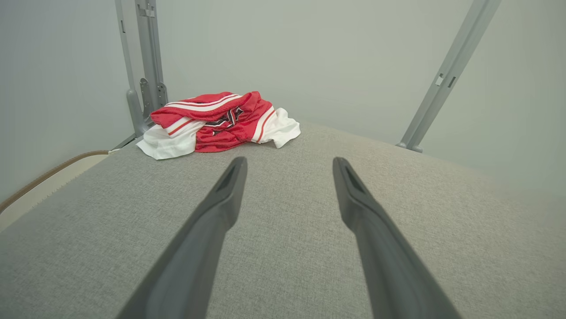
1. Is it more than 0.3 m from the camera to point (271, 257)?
No
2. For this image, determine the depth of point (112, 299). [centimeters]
Close to 16.6 cm.
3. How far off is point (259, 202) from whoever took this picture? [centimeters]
Close to 25.9 cm.
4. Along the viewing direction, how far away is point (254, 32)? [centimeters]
Looks like 66.9 cm.
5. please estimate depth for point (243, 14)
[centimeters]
Depth: 64.7 cm.
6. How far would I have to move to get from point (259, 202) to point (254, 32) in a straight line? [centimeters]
It's about 60.1 cm.
